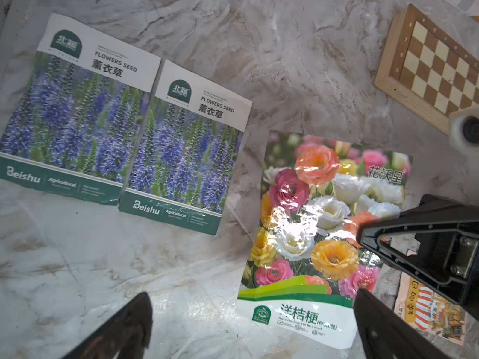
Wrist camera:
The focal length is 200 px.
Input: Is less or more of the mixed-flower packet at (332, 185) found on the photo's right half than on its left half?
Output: more
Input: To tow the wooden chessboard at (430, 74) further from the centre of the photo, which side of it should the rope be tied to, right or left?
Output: right
